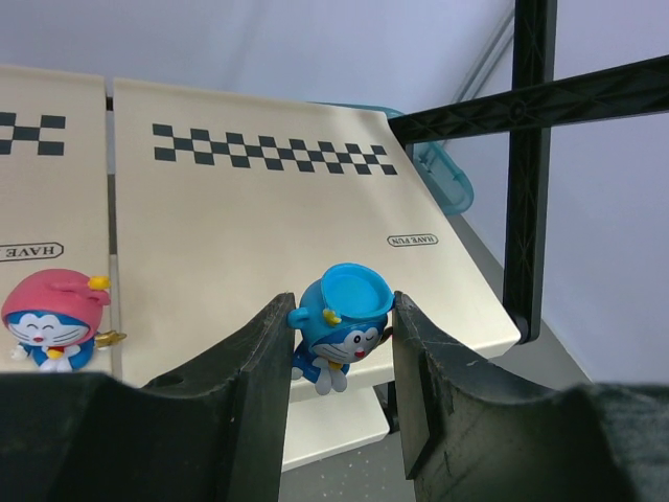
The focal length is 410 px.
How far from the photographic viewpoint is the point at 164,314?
19.1 cm

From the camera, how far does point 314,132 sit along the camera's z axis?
335 mm

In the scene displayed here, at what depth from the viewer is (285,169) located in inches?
11.64

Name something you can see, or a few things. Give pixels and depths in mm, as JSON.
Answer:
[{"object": "blue-hatted toy", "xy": [345, 326], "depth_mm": 120}, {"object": "pink-hooded toy", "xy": [58, 320], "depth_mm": 136}]

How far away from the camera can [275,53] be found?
0.554 m

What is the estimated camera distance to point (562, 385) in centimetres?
57.0

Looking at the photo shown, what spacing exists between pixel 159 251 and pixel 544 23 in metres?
0.280

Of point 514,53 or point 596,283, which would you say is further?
point 596,283

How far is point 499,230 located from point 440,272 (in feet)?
1.643

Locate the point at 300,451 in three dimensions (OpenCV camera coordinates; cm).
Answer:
(-3.6, 18.0, 36.7)

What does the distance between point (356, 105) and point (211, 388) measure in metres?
0.680

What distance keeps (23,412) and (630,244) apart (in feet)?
2.249

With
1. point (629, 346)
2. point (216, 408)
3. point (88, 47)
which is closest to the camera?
point (216, 408)

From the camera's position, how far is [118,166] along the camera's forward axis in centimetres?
24.0

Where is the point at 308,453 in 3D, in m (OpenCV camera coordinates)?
(-0.028, 0.183, 0.368)

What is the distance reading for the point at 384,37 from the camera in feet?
1.985

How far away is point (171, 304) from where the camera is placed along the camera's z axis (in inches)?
7.70

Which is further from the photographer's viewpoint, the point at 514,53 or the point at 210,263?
the point at 514,53
